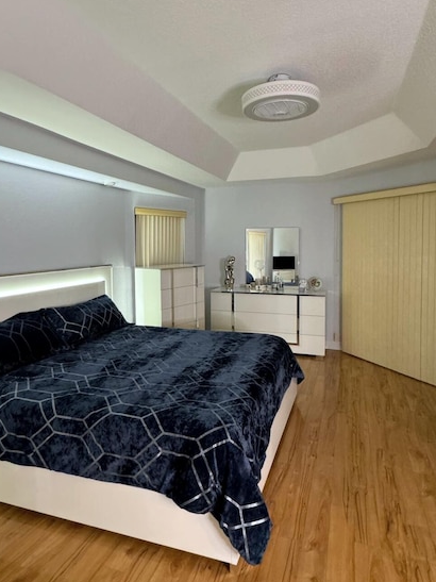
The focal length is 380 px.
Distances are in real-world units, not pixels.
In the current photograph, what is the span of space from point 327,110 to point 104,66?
178 cm

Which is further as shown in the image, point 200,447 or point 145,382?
point 145,382

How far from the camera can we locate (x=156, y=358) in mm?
2852

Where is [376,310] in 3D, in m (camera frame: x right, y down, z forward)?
(1.86, 0.20, 4.43)

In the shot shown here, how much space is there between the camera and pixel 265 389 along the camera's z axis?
2.40 m

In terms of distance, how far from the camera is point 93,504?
202cm

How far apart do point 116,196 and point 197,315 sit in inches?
73.6

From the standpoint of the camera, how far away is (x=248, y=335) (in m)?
3.37

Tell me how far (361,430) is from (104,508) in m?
1.96

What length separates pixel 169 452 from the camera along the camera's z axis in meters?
1.86

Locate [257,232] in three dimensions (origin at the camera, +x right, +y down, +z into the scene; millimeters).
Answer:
(568, -855, 5316)

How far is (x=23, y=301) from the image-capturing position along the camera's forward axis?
307cm

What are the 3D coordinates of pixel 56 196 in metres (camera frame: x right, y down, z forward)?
(-1.45, -0.87, 3.38)

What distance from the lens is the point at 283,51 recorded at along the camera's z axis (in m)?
2.02

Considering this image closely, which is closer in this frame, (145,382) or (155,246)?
(145,382)

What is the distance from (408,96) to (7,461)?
337cm

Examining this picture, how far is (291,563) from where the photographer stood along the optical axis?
185cm

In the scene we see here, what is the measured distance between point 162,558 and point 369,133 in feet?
11.5

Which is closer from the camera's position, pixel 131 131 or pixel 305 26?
pixel 305 26

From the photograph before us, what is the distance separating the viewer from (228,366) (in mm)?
2628

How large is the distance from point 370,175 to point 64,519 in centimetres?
435

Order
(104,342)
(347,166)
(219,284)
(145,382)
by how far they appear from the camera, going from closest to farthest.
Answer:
1. (145,382)
2. (104,342)
3. (347,166)
4. (219,284)

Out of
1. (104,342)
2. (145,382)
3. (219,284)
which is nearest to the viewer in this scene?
(145,382)
